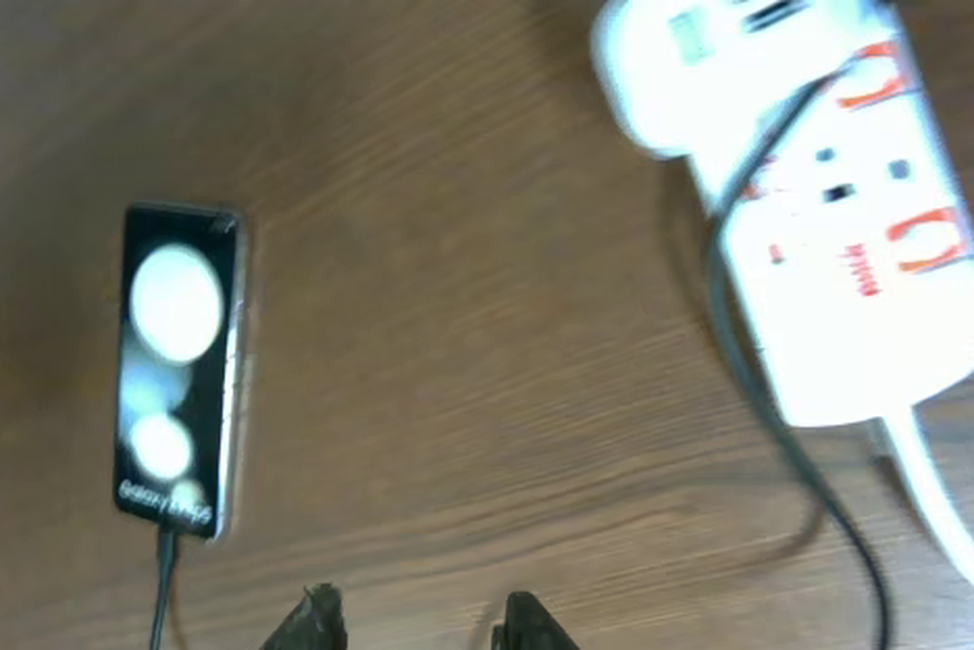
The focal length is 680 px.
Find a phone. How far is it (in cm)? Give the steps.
Position in the image: (186, 248)
Endpoints: (174, 526), (187, 206)
Span in the image = √((187 - 174)² + (526 - 206)²) = 320 px
Actual span ≈ 16.2 cm
Depth = focal length × actual span / span in the image = 680 × 16.2 / 320 = 34.4 cm
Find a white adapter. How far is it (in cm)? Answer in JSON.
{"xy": [856, 263], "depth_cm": 21.3}
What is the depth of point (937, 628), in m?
0.239
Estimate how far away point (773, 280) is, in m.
0.223
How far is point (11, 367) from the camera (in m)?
0.390
